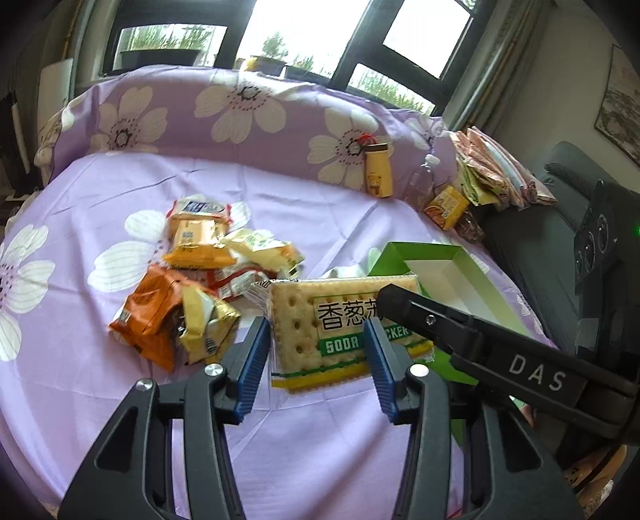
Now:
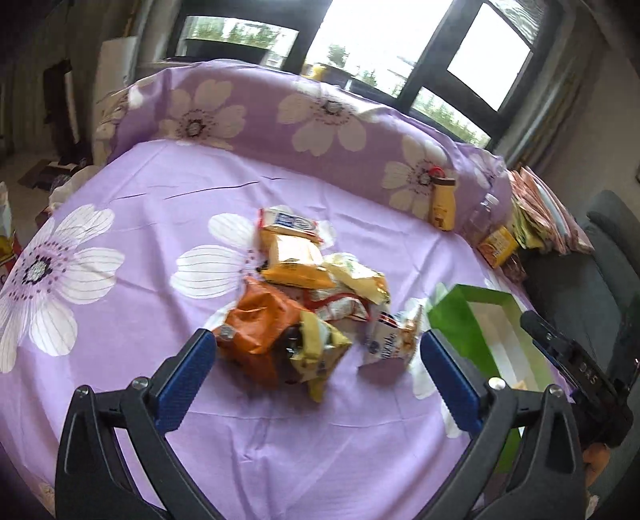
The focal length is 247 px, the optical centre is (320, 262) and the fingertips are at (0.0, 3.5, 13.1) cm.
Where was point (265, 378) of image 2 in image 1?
[161, 360]
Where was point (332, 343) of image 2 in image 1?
[217, 317]
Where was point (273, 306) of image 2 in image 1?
[165, 287]
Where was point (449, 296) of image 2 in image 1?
[382, 258]
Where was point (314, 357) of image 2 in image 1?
[196, 333]
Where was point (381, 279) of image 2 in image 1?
[287, 247]
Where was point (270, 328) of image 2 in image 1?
[161, 308]
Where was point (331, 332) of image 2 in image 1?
[215, 306]
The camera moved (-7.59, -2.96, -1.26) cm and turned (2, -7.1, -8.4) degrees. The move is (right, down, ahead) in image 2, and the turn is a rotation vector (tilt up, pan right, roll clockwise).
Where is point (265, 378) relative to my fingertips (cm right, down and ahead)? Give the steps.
In image 1: (161, 360)
Lens distortion: too large to triangulate
Depth ≈ 19.3 cm
Right of the camera ≈ -4.8 cm
Down from the camera ≈ 10.0 cm
Offset = (right, down, depth) − fingertips = (-4.8, 10.0, 19.3) − (0.0, 3.5, 13.1) = (-4.8, 6.5, 6.2) cm
Would closing now pinch that exact spot? no
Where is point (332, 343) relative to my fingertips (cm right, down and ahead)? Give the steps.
In image 1: (217, 317)
Lens distortion: too large to triangulate
Depth ≈ 20.2 cm
Right of the camera ≈ 1.0 cm
Down from the camera ≈ 6.9 cm
Offset = (right, down, depth) − fingertips = (1.0, 6.9, 20.2) − (0.0, 3.5, 13.1) = (1.0, 3.4, 7.1) cm
Would closing now pinch that exact spot? no
